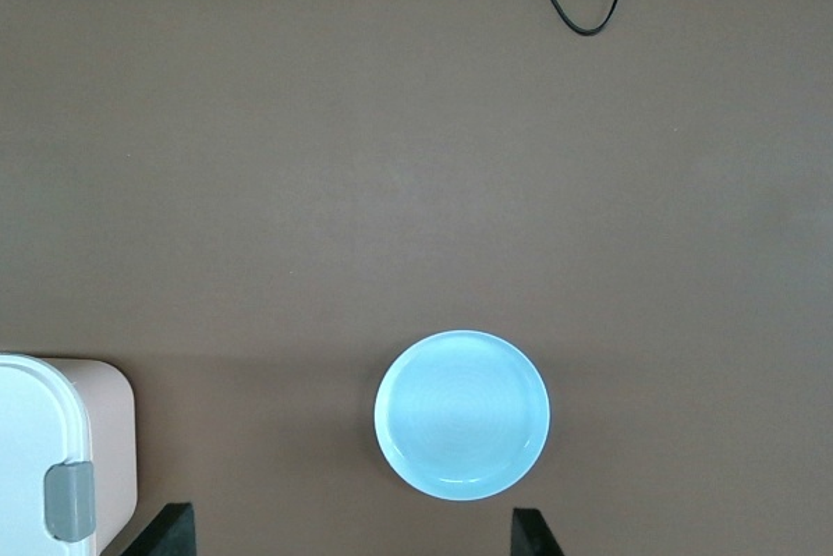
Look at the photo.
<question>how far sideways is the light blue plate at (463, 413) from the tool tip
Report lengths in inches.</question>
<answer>right 3.5 inches</answer>
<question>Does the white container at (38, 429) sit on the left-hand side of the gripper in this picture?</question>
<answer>yes</answer>
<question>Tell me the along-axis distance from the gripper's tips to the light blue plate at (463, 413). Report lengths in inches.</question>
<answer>16.2 inches</answer>
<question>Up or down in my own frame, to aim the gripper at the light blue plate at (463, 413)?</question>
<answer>down</answer>
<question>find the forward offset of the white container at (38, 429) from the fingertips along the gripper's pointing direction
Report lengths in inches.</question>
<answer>10.7 inches</answer>
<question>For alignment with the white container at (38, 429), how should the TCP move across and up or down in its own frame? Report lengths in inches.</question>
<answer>left 11.0 inches; down 2.3 inches</answer>
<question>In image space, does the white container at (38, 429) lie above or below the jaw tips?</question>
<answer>above</answer>
